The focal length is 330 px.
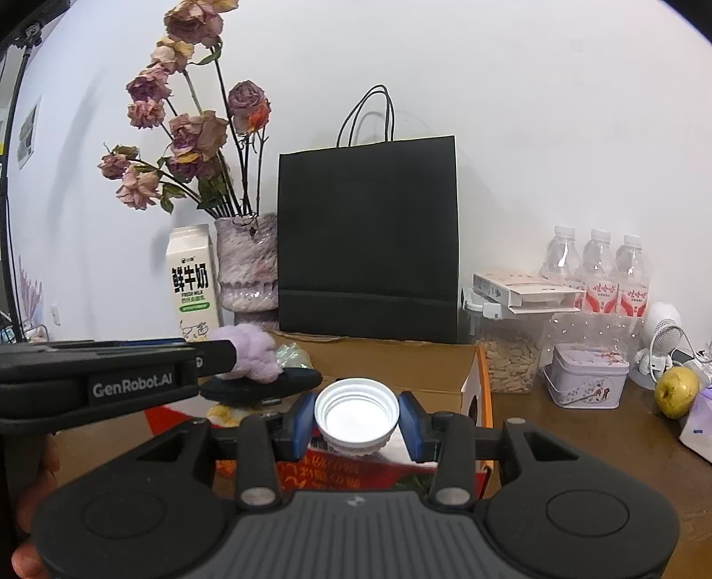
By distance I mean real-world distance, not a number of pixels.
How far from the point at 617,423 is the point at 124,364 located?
1.511 feet

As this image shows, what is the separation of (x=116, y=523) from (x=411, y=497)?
56 millimetres

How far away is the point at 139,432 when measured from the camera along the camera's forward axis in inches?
12.74

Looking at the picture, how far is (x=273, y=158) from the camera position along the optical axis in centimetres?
52.7

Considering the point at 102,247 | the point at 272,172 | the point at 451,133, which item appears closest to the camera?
the point at 451,133

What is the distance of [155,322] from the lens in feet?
2.459

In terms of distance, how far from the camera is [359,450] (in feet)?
0.403

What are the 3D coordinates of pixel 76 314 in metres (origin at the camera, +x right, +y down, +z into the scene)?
(-1.076, -0.027, 0.928)

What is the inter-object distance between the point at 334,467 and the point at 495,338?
0.890 ft

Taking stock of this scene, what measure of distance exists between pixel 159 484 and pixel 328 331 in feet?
1.320

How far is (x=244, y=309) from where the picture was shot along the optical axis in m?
0.477

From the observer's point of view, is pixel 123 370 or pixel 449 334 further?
pixel 449 334

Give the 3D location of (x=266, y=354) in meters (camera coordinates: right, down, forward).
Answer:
(-0.077, 0.028, 0.270)

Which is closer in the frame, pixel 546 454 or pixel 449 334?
pixel 546 454

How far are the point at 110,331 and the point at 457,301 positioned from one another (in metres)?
1.030

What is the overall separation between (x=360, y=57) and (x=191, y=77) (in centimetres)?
39.7

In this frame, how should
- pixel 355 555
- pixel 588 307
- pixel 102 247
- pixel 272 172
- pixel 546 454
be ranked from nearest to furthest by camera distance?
1. pixel 355 555
2. pixel 546 454
3. pixel 588 307
4. pixel 272 172
5. pixel 102 247

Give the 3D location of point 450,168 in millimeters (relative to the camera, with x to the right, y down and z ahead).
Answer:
(105, -173, 336)

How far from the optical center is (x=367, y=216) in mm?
399

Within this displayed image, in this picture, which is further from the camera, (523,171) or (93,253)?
(93,253)

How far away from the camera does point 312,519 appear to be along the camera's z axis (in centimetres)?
5.0

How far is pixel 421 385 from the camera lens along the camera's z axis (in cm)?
42.1

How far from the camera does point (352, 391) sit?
136 mm
